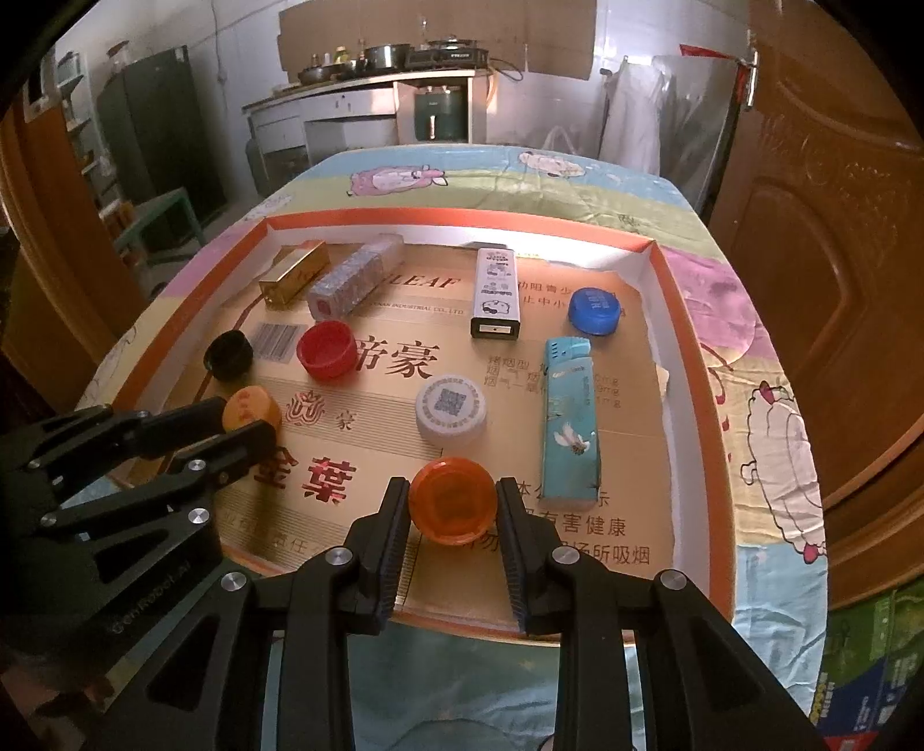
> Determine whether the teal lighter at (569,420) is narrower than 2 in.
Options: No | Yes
Yes
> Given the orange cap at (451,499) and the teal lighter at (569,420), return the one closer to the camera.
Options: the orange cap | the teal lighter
the orange cap
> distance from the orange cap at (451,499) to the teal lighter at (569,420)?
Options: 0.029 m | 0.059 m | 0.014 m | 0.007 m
0.059 m
